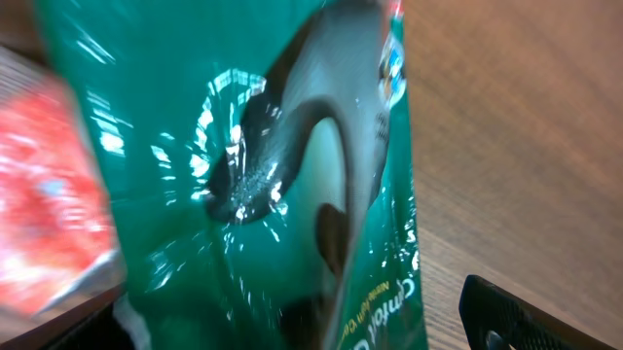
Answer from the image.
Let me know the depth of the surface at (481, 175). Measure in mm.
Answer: Estimated at 182 millimetres.
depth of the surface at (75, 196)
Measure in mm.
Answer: Approximately 100 millimetres.
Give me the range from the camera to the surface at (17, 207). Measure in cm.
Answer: Approximately 9.5 centimetres.
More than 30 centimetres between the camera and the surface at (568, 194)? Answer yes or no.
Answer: no
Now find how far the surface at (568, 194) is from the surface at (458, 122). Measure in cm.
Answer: Straight line: 10.2 centimetres.
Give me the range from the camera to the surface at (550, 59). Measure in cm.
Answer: Maybe 19.7 centimetres.
